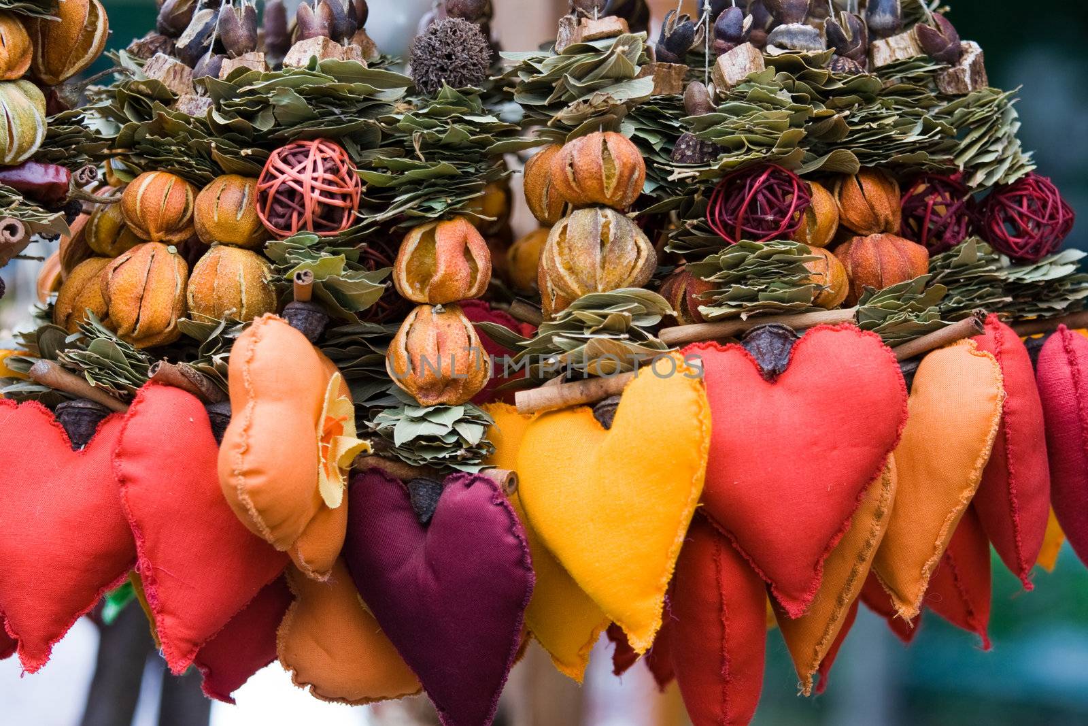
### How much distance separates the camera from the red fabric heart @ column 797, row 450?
22.7 inches.

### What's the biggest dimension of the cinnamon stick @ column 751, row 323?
3.2 inches.

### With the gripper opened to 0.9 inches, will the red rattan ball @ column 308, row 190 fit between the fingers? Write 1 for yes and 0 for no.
0

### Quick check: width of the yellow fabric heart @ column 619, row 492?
3.7 inches.

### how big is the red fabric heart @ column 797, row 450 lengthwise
4.1 inches.

